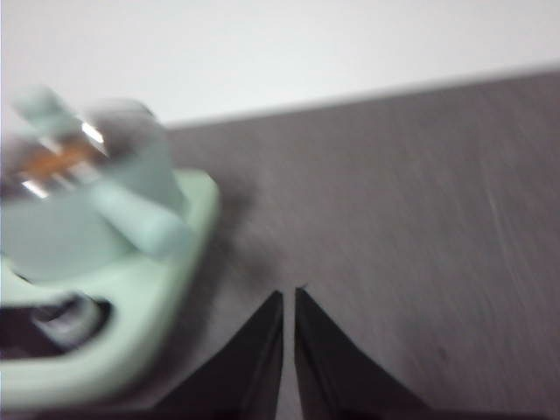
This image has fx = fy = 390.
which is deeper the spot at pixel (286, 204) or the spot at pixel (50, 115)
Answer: The spot at pixel (286, 204)
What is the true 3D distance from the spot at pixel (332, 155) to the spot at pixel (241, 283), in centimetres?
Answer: Around 23.7 cm
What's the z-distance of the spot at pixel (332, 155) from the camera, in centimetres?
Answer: Around 51.3 cm
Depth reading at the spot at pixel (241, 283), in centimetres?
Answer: Around 34.8 cm
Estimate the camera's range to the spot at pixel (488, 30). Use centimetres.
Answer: Around 61.5 cm
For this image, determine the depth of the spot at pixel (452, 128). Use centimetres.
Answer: Around 51.2 cm
